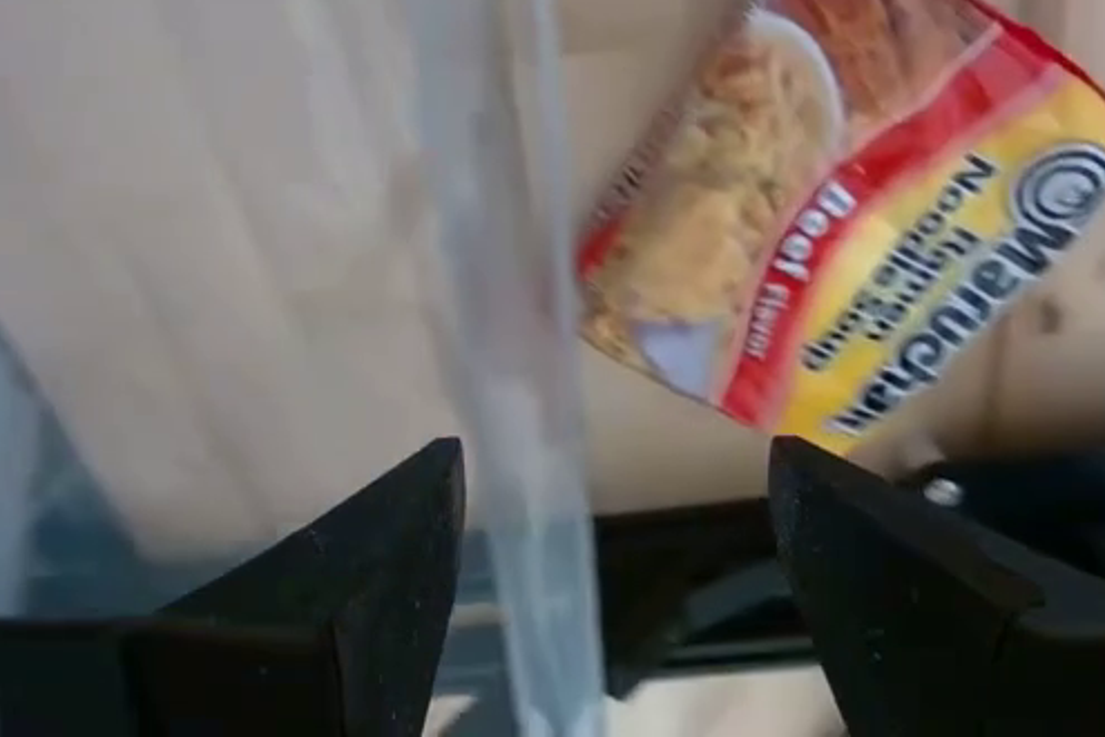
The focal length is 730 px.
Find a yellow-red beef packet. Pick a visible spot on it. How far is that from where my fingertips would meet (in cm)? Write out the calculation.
Where the fingertips would meet: at (628, 463), depth: about 10.9 cm
Yellow-red beef packet: at (887, 155), depth: about 17.4 cm
Ahead = object depth - fingertip depth = 17.4 - 10.9 = 6.5 cm
Right of the fingertips: about 6.9 cm
Down from the fingertips: about -6.3 cm
Total distance = sqrt(ahead^2 + right^2 + down^2) = sqrt(6.5^2 + 6.9^2 + (-6.3)^2) = 11.4 cm
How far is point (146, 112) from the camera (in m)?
0.206
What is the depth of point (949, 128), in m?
0.172
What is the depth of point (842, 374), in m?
0.203
